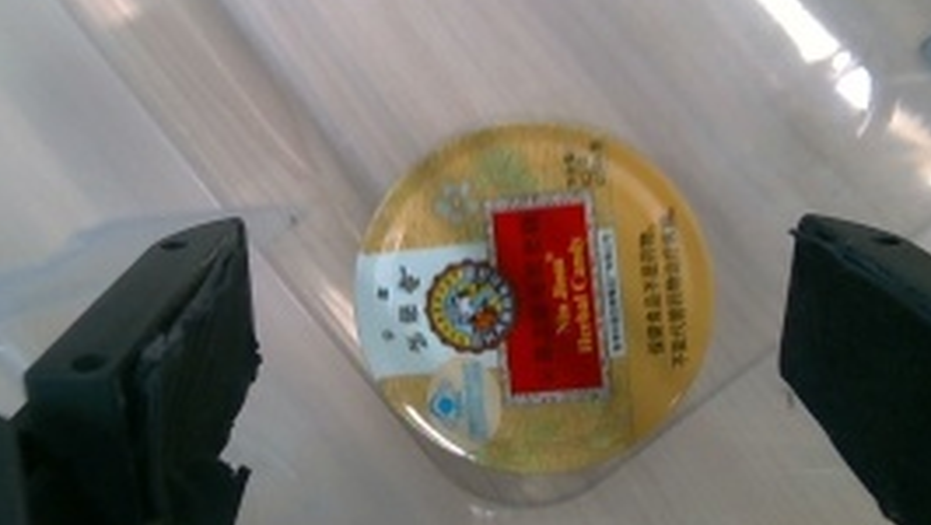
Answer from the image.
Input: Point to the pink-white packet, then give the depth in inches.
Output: This photo doesn't show any pink-white packet.
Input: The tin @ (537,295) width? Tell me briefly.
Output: The estimated width of the tin @ (537,295) is 2.7 inches.
